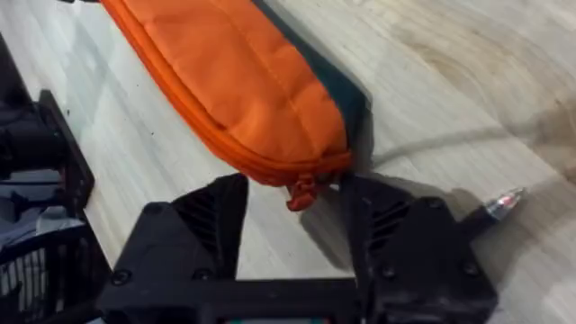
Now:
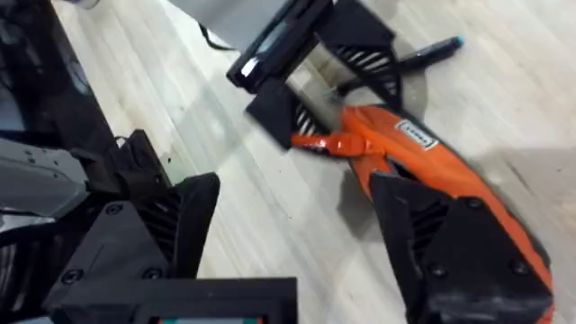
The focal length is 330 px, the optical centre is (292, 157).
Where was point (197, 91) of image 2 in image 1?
[73, 32]
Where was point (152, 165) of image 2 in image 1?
[55, 121]
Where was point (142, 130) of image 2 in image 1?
[49, 91]
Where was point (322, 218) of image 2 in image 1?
[175, 124]
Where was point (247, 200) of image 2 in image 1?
[121, 130]
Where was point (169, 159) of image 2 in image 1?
[68, 111]
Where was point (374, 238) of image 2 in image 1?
hidden
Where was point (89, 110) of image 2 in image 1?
hidden
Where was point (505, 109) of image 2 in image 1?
out of view
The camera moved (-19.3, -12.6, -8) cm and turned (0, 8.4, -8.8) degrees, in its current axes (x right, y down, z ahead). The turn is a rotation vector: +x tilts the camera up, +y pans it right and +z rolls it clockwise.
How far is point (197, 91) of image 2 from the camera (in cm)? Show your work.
In image 1: (73, 32)
Lens distortion: small
Corrected for the turn = (73, 32) rotated by (0, -8.4, 8.8) degrees = (21, -22)
Disparity in x = 21 - 197 = -176 px
Pixels from centre = 21 - 292 = -271 px
Depth = (focal length * move right - pixels from centre * move ahead) / disparity = (330 * (-19.3) - (-271) * (-8)) / (-176) = (-6369 - 2168) / (-176) = -8537 / (-176) = 48.5 cm
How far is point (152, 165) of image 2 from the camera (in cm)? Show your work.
In image 1: (55, 121)
Lens distortion: small
Corrected for the turn = (55, 121) rotated by (0, -8.4, 8.8) degrees = (-17, 72)
Disparity in x = -17 - 152 = -169 px
Pixels from centre = -17 - 292 = -309 px
Depth = (focal length * move right - pixels from centre * move ahead) / disparity = (330 * (-19.3) - (-309) * (-8)) / (-169) = (-6369 - 2472) / (-169) = -8841 / (-169) = 52.3 cm
